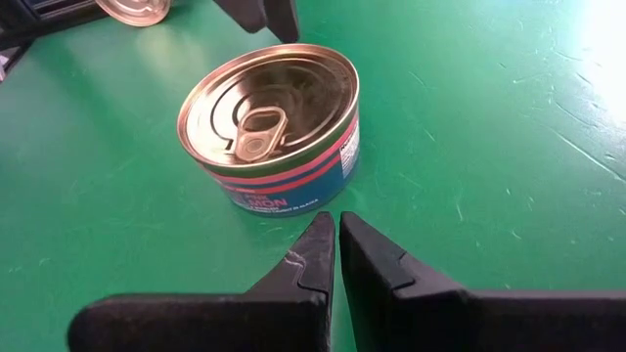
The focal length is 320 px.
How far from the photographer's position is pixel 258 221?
0.157 metres

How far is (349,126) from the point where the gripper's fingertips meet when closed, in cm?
4.4

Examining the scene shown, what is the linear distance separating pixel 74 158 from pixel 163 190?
0.091 metres

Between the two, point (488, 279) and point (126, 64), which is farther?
point (126, 64)

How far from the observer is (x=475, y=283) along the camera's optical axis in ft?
0.390

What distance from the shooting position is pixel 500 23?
8.85 inches

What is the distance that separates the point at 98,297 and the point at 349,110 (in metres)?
0.142

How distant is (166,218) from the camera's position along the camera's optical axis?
169 mm

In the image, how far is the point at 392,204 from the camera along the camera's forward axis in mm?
148

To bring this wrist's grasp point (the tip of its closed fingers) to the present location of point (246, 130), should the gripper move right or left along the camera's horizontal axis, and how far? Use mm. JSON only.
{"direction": "left", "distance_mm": 37}

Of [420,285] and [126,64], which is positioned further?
[126,64]

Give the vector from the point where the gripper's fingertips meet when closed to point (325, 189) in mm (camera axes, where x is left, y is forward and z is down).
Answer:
(4, 34, -12)

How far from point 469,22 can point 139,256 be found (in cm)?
26.3

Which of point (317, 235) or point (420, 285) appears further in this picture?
point (317, 235)

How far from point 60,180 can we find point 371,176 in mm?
201

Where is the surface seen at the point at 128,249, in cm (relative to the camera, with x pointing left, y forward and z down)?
(9.2, 16.1, 3.9)

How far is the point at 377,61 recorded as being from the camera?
8.85 inches

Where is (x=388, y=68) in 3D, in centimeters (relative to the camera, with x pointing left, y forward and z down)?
(-5.3, 21.6, -7.1)

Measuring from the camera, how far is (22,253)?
6.82 inches

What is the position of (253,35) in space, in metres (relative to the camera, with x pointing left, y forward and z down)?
(0.051, 0.286, -0.124)

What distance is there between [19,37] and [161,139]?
1.119ft

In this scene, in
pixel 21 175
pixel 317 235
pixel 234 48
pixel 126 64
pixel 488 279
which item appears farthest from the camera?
pixel 126 64

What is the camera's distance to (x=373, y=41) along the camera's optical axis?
0.242 m

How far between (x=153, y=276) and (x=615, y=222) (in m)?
0.196

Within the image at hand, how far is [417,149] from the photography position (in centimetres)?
16.6

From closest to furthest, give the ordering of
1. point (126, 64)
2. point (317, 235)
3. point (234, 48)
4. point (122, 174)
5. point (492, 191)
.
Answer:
point (317, 235)
point (492, 191)
point (122, 174)
point (234, 48)
point (126, 64)

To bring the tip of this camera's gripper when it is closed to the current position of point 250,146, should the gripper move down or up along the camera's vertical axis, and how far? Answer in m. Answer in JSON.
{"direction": "up", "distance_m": 0.029}
